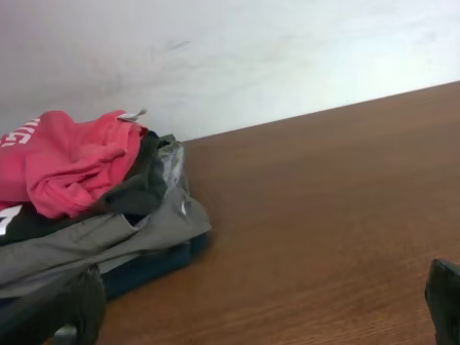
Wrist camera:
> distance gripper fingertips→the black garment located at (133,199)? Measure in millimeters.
252 mm
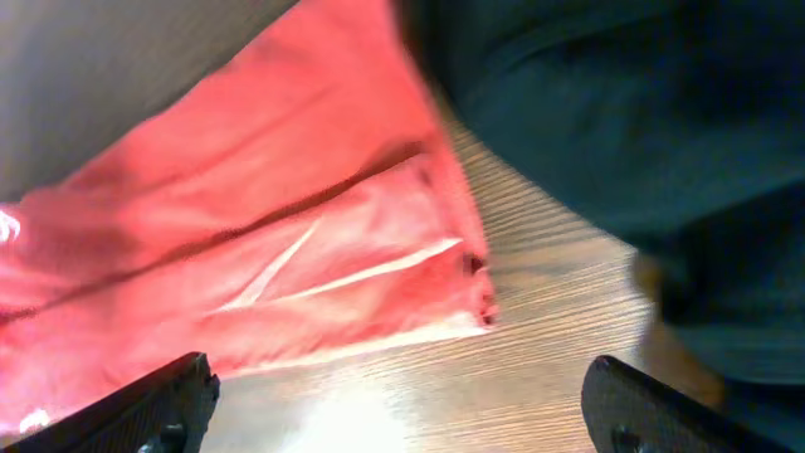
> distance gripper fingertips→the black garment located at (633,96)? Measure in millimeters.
121 mm
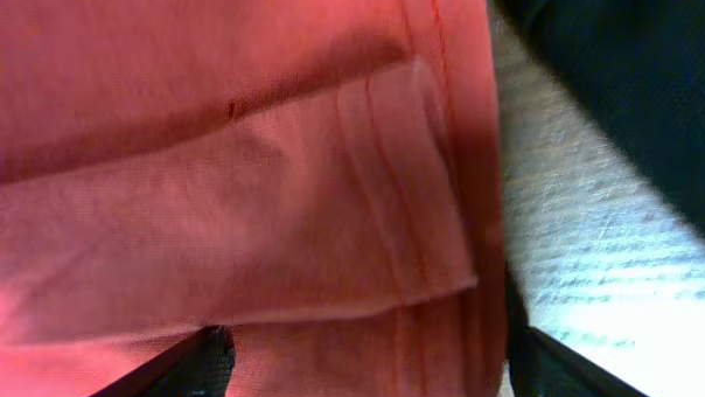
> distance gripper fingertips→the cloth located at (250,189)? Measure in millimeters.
49 mm
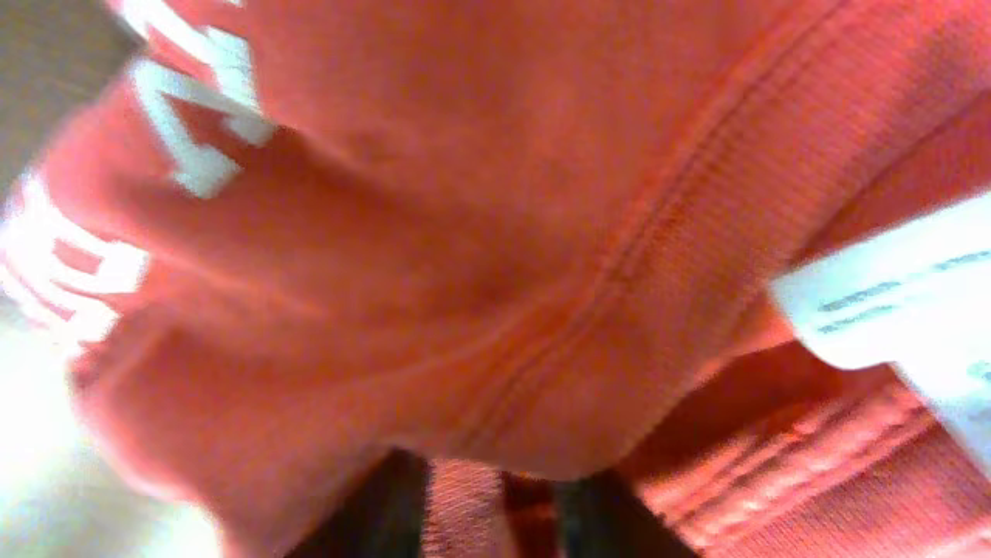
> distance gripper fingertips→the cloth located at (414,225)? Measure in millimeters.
46 mm
